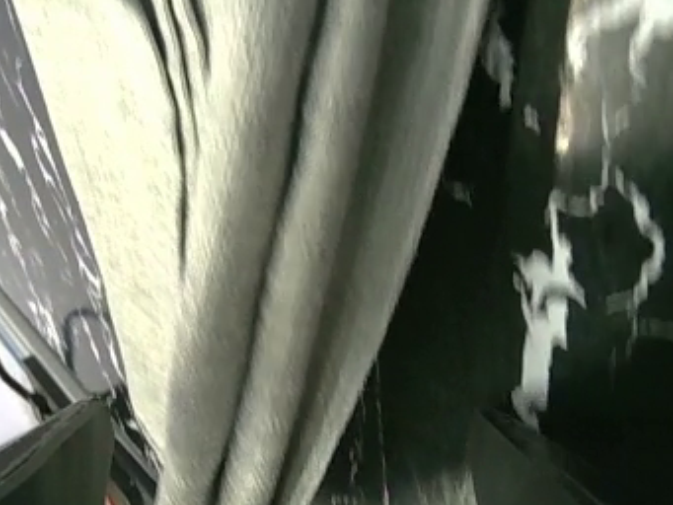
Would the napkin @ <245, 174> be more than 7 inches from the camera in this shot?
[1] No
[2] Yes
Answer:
1
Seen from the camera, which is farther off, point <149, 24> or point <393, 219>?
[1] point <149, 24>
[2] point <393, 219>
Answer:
1
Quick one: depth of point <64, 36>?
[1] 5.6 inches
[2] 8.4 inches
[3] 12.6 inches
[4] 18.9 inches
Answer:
2
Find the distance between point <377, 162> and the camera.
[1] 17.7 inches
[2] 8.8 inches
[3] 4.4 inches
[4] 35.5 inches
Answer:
3
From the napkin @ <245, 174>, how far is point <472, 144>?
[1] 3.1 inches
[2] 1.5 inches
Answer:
2
